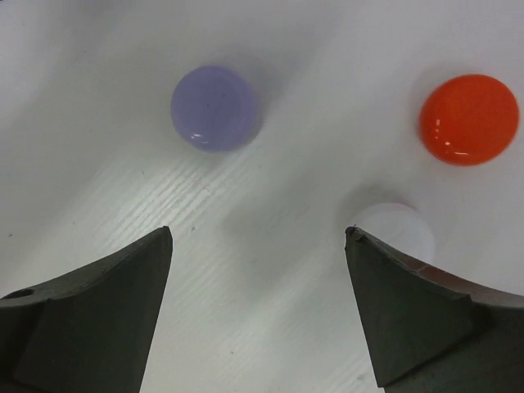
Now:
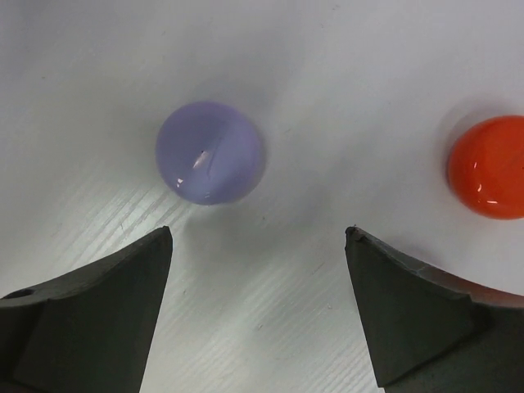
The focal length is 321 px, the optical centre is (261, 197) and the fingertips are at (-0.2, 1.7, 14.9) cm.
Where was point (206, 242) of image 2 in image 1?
[216, 197]
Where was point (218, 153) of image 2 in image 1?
[224, 111]
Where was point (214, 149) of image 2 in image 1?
[220, 108]
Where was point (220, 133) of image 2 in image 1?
[225, 94]
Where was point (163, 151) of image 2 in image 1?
[178, 110]
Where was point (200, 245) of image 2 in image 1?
[210, 201]
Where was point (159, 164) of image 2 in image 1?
[175, 122]
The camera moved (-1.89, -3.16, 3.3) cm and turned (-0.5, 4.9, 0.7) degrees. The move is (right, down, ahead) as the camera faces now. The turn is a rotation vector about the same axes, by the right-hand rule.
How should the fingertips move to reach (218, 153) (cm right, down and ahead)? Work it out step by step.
In image 1: (224, 111)
Lens distortion: small
Without the rotation = (224, 111) rotated by (0.5, -4.9, -0.7) degrees = (195, 107)
Disparity in y = 107 - 153 = -46 px
Pixels from centre = 107 - 197 = -90 px
Depth = (focal length * move down - pixels from centre * move ahead) / disparity = (321 * (-3.16) - (-90) * 3.3) / (-46) = (-1014.36 - (-297)) / (-46) = -717.36 / (-46) = 15.6 cm
Right of the camera = (x - centre x) * depth / focal length = (218 - 261) * 15.6 / 321 = -2.1 cm
Down from the camera = (y - centre y) * depth / focal length = (153 - 197) * 15.6 / 321 = -2.1 cm
From the fingertips = (right, down, depth) - fingertips = (-2.1, -2.1, 15.6) - (-0.2, 1.7, 14.9) = (-1.9, -3.8, 0.7) cm
Between the fingers? no
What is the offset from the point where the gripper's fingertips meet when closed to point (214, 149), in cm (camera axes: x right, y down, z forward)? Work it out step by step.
In image 1: (220, 108)
Lens distortion: small
Without the rotation = (220, 108) rotated by (0.5, -4.9, -0.7) degrees = (190, 104)
Disparity in y = 104 - 149 = -45 px
Pixels from centre = 104 - 197 = -93 px
Depth = (focal length * move down - pixels from centre * move ahead) / disparity = (321 * (-3.16) - (-93) * 3.3) / (-45) = (-1014.36 - (-306.9)) / (-45) = -707.46 / (-45) = 15.7 cm
Right of the camera = (x - centre x) * depth / focal length = (214 - 261) * 15.7 / 321 = -2.3 cm
Down from the camera = (y - centre y) * depth / focal length = (149 - 197) * 15.7 / 321 = -2.3 cm
From the fingertips = (right, down, depth) - fingertips = (-2.3, -2.3, 15.7) - (-0.2, 1.7, 14.9) = (-2.1, -4.0, 0.8) cm
Between the fingers? no
